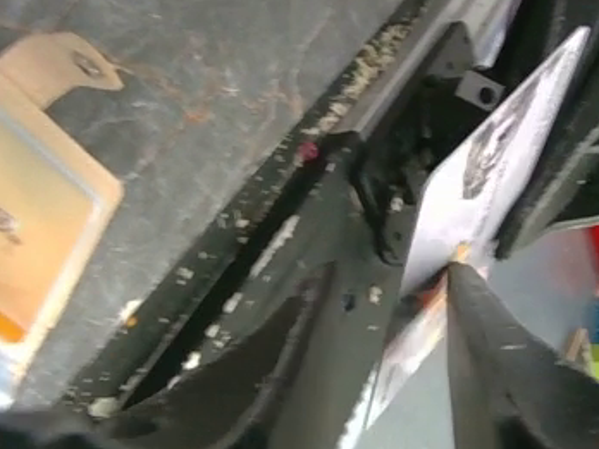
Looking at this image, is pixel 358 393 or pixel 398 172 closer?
pixel 358 393

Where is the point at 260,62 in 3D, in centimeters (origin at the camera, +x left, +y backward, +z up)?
(1.7, -35.7, 7.7)

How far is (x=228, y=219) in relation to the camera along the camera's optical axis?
0.36 metres

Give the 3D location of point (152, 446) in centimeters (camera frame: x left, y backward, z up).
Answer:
(1.3, -6.9, -2.0)

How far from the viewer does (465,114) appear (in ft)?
1.50

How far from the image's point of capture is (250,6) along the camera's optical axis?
0.35 m

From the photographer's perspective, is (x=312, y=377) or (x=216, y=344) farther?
(x=216, y=344)

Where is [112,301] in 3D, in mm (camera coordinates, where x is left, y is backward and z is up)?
(67, -285, -28)

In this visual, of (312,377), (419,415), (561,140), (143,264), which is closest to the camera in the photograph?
(312,377)

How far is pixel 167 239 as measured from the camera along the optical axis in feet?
1.01

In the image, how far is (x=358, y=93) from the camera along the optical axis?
0.44 metres

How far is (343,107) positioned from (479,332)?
33.5 cm

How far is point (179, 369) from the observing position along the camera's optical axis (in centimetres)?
31.4

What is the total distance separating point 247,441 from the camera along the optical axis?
0.222 ft

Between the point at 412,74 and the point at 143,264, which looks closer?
the point at 143,264

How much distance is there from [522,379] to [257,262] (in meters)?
0.27

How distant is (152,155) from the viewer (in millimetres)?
301

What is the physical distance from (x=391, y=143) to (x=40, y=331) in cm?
24.9

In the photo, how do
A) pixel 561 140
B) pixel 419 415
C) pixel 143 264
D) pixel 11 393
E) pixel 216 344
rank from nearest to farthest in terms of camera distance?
pixel 561 140 < pixel 11 393 < pixel 143 264 < pixel 216 344 < pixel 419 415

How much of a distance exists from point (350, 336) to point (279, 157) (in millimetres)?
104

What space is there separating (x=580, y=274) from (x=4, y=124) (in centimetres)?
69.2

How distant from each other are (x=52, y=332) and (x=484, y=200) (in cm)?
17.1

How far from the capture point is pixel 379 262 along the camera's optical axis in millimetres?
437
